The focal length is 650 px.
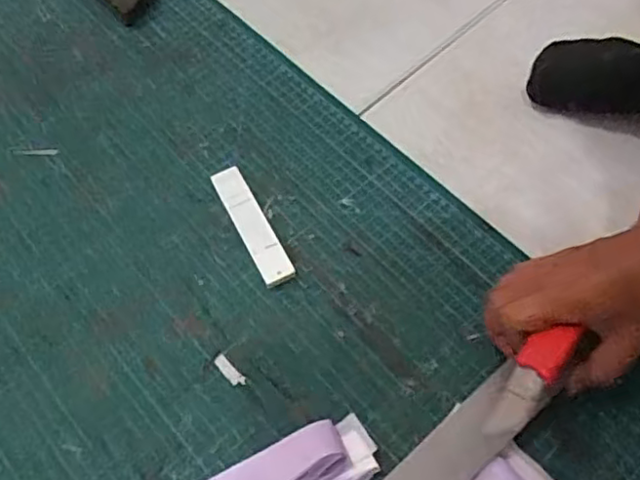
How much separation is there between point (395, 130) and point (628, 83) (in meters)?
0.205

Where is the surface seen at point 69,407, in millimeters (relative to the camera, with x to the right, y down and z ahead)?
(-182, 122, 472)

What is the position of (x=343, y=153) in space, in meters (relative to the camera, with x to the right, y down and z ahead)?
(0.022, -0.078, 0.585)

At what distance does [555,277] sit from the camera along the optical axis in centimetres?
43.8

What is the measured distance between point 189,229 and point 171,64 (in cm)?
18.8

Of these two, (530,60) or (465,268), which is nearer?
(465,268)

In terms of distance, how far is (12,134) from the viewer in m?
0.590

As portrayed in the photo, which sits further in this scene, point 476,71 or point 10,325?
point 476,71

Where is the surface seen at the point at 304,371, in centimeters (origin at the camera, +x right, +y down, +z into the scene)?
(-1.1, 9.8, 48.2)

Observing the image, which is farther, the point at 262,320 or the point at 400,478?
the point at 262,320

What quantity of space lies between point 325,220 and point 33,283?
0.242 m

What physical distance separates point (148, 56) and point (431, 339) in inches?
15.28

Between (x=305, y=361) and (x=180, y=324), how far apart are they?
0.338 feet

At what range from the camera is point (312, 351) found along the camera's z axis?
0.489 meters

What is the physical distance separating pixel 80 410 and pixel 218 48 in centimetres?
36.5

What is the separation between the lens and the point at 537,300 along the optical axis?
0.431 meters

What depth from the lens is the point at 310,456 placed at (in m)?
0.434

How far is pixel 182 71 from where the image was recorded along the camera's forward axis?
0.627 m

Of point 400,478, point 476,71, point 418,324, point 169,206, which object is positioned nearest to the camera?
point 400,478

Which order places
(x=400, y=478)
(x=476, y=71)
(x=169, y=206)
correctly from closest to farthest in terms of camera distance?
1. (x=400, y=478)
2. (x=169, y=206)
3. (x=476, y=71)

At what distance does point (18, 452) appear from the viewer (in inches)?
17.89

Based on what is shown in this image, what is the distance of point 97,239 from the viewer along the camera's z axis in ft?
1.766

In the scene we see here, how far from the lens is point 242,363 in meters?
0.488
